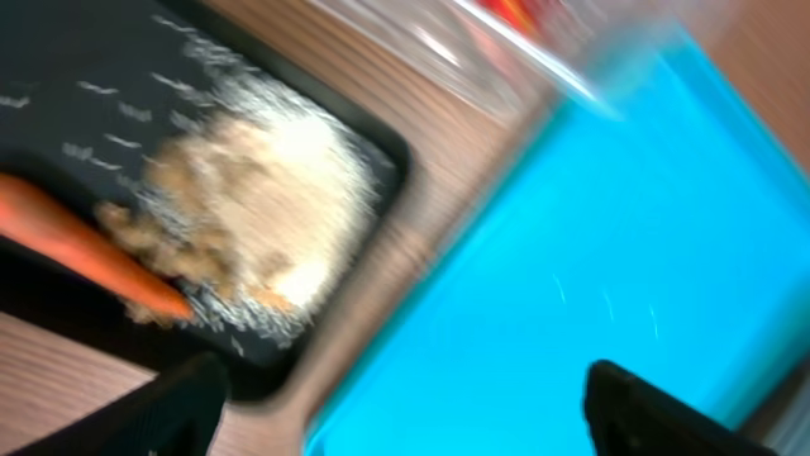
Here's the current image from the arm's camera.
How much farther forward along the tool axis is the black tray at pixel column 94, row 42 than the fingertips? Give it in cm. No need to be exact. 17 cm ahead.
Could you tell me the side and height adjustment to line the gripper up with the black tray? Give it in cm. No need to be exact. Move the gripper 17 cm left and 7 cm up.
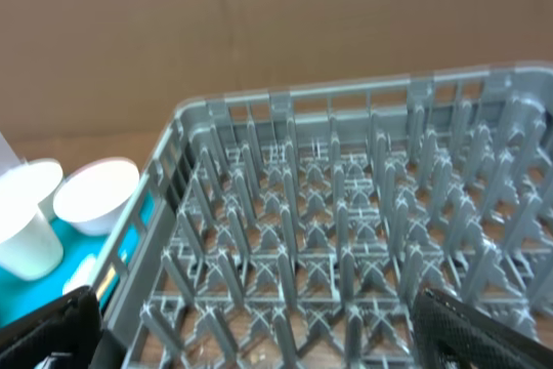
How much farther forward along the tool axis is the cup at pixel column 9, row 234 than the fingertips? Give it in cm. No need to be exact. 24 cm ahead.
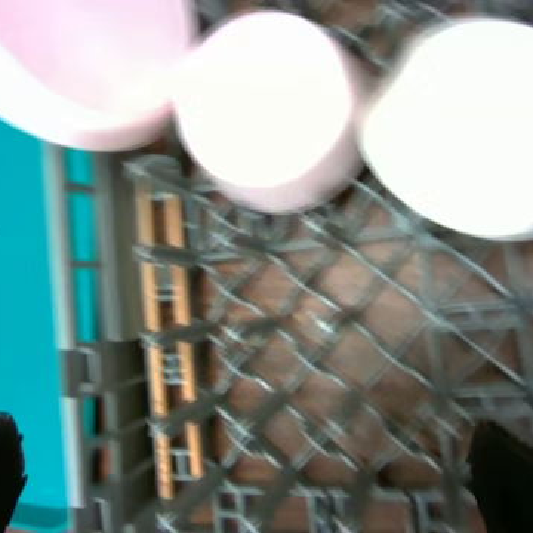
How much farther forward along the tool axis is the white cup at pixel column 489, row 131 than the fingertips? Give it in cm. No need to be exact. 15 cm ahead.
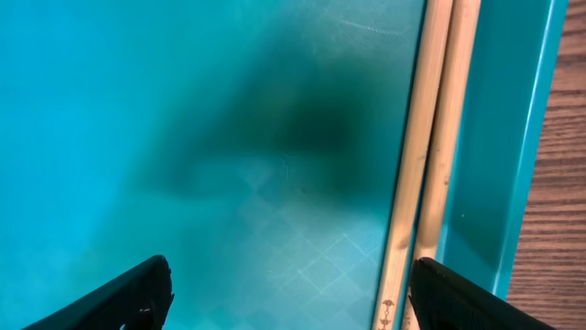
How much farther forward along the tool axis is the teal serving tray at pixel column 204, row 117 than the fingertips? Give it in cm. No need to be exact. 4 cm ahead.
